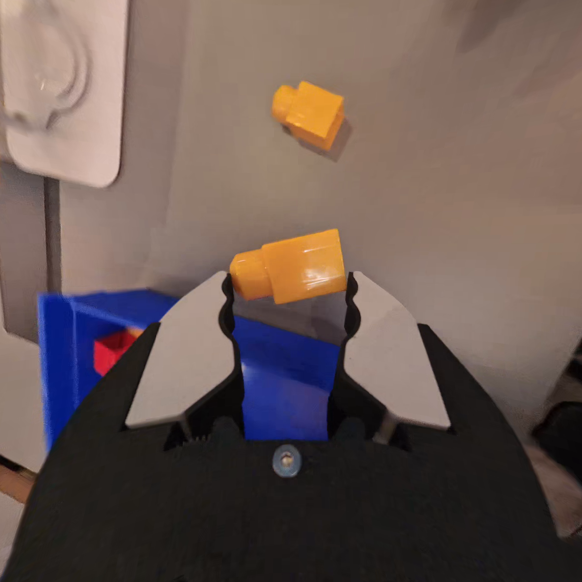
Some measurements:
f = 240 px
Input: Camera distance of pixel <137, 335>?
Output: 28.3 cm
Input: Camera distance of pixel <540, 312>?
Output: 21.5 cm
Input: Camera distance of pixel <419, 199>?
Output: 21.9 cm
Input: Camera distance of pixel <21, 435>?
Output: 43.4 cm
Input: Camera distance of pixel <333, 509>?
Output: 4.3 cm
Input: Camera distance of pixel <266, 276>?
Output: 12.4 cm
